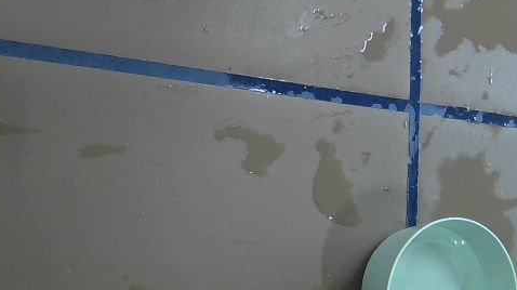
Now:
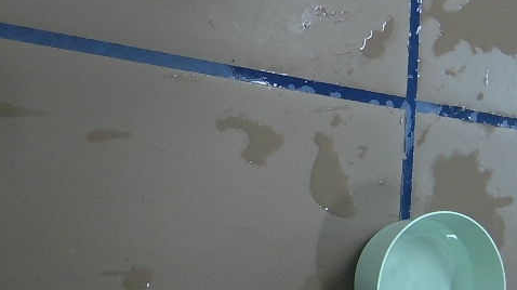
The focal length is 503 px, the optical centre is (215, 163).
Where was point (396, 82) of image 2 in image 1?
[398, 85]
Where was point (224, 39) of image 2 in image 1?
[220, 46]
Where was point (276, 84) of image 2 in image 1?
[275, 91]
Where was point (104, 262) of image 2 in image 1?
[102, 282]
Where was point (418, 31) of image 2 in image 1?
[419, 31]
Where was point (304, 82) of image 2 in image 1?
[304, 88]
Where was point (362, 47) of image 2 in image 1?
[363, 49]
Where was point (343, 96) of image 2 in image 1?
[344, 101]
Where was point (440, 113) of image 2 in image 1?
[445, 114]
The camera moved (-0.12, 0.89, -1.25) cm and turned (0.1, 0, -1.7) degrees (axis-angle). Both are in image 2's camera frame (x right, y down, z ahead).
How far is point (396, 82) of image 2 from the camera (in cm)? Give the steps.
In image 1: (398, 85)
Lens distortion: small
Corrected for the turn = (398, 85) rotated by (-0.1, 0, 1.7) degrees = (400, 91)
Shift in y = 91 - 82 = 9 px, too small to triangulate
Estimated depth: about 41.6 cm
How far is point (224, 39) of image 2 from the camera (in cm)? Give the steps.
In image 1: (220, 46)
Lens distortion: small
Corrected for the turn = (220, 46) rotated by (-0.1, 0, 1.7) degrees = (223, 47)
Shift in y = 47 - 39 = 8 px, too small to triangulate
Estimated depth: about 36.6 cm
